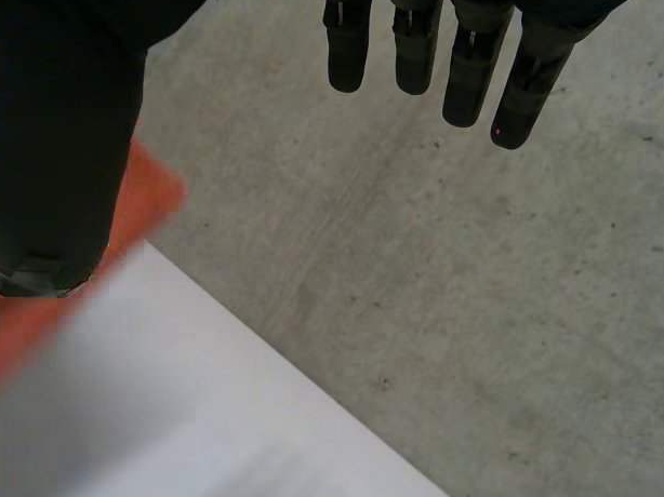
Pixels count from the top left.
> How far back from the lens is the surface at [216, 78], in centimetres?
I'd say 79.8 cm.
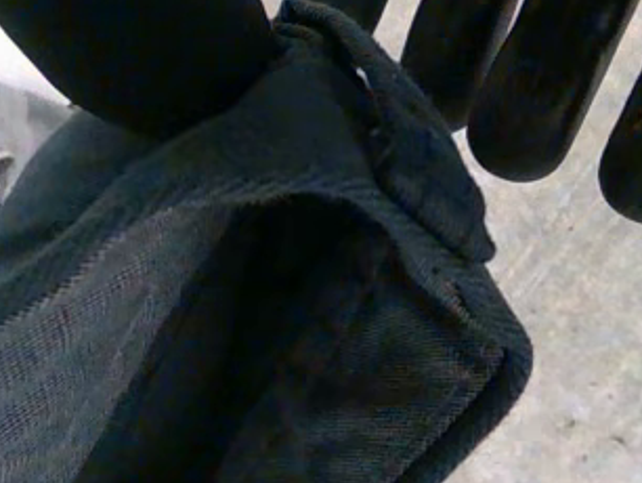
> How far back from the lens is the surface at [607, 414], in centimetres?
I'd say 62.8 cm.
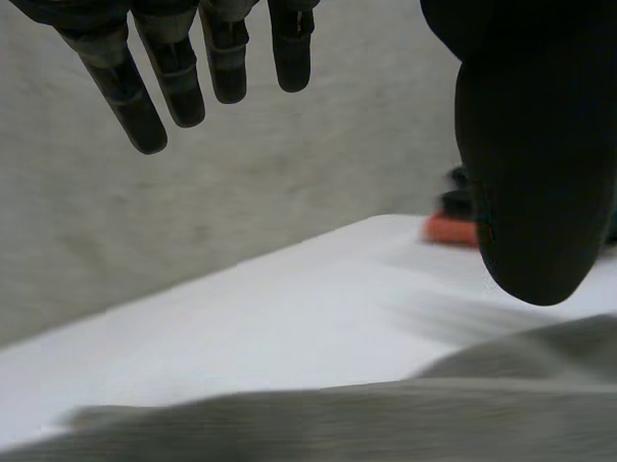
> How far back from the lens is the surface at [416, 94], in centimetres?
I'd say 100.0 cm.
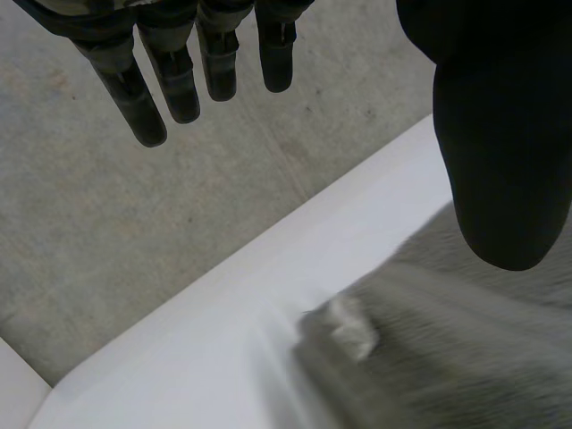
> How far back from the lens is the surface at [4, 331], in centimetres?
I'd say 58.3 cm.
